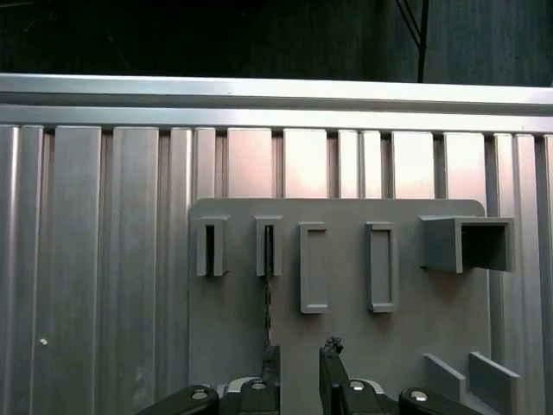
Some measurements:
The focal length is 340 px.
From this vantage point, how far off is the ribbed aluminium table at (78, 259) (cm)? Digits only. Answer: 23
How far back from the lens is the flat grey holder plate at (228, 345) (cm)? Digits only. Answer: 23
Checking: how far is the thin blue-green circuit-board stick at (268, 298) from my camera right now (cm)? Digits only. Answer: 22
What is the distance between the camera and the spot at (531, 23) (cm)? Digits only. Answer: 117
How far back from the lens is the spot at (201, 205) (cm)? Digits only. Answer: 23
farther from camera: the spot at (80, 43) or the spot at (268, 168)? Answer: spot at (80, 43)
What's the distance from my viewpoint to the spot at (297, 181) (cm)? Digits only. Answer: 24
